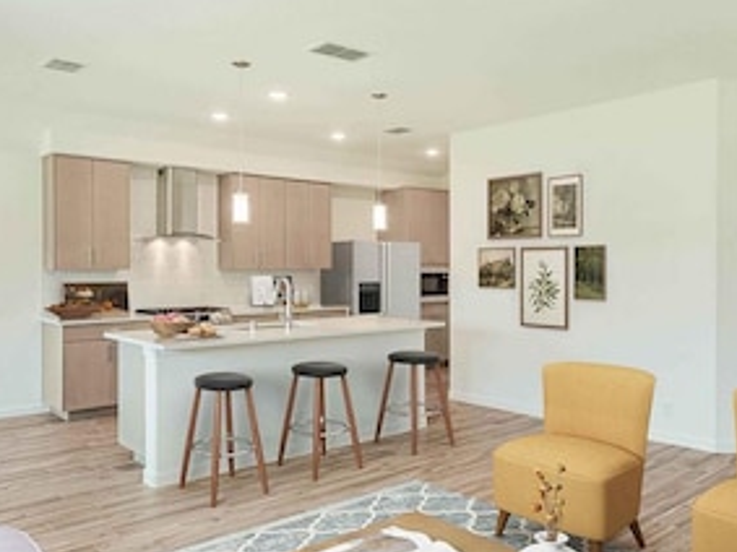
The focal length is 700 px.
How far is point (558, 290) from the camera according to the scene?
5878 mm

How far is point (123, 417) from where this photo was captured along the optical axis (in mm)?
4870

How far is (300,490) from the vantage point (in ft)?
13.8

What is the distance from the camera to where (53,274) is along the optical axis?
21.7 ft

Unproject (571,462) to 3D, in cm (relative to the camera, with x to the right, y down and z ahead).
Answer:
(93, 85, 313)

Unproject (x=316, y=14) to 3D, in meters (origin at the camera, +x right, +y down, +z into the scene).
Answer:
(-0.26, -1.36, 3.66)

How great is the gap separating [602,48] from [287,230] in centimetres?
427

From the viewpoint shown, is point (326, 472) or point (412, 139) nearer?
point (326, 472)

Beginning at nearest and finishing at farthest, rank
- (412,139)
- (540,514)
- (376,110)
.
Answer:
1. (540,514)
2. (376,110)
3. (412,139)

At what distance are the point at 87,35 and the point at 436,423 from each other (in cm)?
382

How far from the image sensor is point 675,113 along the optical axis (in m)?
5.03

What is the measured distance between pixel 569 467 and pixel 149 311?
4977 mm

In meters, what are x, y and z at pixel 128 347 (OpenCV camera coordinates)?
(-1.62, 0.49, 4.85)

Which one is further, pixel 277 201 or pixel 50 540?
pixel 277 201

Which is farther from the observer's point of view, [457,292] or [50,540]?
[457,292]

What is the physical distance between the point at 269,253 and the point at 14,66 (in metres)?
3.30

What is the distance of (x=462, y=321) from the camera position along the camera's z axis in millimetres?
6779

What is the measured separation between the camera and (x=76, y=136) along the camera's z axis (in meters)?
6.35

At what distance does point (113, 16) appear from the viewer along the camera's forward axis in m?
3.76

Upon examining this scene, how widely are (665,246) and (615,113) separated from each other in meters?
1.15

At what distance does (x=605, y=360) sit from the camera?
5.52 m

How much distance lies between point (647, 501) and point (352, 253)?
15.0 feet

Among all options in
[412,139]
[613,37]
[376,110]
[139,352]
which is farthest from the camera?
[412,139]
